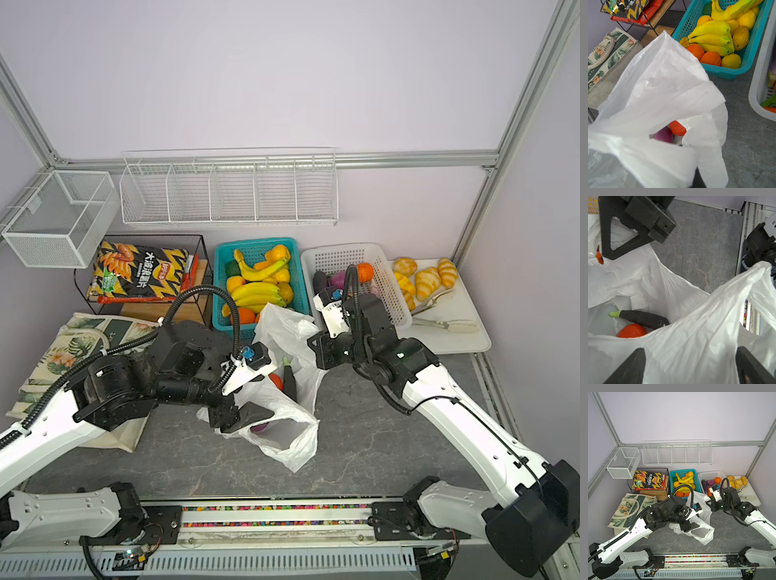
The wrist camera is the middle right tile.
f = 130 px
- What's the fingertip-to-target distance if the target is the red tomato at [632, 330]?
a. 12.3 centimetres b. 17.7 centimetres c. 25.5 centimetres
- c
